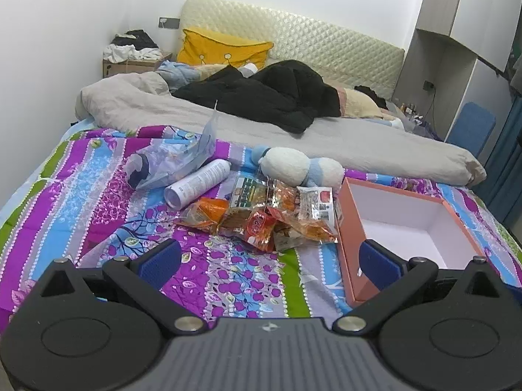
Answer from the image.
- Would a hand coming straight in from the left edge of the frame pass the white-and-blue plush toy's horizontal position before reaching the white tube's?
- No
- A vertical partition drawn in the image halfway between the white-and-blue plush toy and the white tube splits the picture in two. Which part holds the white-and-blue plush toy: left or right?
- Right
